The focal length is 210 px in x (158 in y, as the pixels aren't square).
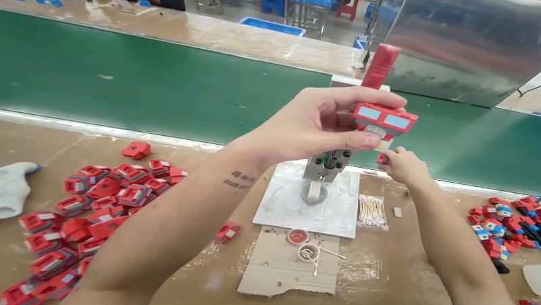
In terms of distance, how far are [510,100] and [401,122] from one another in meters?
1.400

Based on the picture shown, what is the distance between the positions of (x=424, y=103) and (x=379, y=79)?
3.101 feet

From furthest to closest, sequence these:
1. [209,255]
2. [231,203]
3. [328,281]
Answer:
[209,255], [328,281], [231,203]

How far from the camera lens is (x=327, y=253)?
36.0cm

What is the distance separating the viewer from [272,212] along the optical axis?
416 millimetres

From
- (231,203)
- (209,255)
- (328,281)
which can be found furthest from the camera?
(209,255)

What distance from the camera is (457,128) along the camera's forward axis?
3.180 feet

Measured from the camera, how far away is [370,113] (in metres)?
0.160

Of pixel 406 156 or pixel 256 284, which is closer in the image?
pixel 256 284

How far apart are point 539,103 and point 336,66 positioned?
4.055 ft

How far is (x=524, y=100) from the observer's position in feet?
3.039

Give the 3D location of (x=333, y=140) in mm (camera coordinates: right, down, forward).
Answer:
(50, -14, 166)

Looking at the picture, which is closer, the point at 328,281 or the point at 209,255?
the point at 328,281

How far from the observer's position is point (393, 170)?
1.311 ft

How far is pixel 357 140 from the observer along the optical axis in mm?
164

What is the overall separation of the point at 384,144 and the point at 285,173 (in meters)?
0.332

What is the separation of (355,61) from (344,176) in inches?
33.46

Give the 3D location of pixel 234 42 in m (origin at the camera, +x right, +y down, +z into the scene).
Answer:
(-0.139, -0.609, 1.023)

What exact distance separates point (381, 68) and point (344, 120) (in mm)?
65

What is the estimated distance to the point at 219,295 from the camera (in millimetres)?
328

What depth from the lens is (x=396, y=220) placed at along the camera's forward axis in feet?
1.308

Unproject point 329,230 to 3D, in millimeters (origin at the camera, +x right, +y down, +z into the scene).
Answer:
(109, 197, 376)
